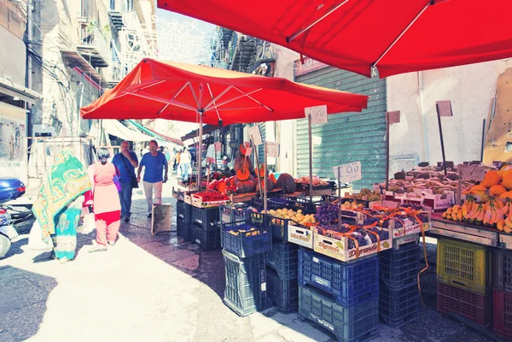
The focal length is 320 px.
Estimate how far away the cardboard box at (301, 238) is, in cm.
326.6
